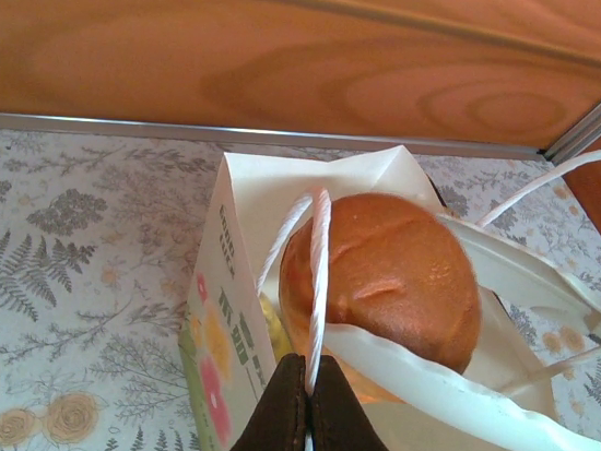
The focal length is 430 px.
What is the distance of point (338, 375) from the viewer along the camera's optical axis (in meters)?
0.079

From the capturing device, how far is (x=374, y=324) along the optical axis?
5.82 inches

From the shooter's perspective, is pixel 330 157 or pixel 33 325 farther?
pixel 330 157

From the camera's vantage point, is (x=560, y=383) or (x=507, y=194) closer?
(x=560, y=383)

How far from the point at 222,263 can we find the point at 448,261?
109 mm

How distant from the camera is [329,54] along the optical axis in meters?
0.554

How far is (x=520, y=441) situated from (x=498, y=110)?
28.50 inches

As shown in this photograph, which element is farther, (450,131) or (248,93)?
(450,131)

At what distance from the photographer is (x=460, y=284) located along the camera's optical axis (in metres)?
0.166

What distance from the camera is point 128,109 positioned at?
544 millimetres

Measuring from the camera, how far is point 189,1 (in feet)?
1.487

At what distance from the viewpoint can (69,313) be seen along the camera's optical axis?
38.9 cm

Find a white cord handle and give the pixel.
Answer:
(318, 262)

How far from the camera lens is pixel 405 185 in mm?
247

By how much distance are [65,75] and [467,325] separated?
0.510 metres

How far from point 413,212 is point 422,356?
5.8cm

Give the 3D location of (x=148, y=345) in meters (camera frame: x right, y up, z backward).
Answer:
(-0.143, -0.113, -0.396)

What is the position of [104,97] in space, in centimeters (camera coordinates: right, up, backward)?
(-24.2, 15.8, -52.2)
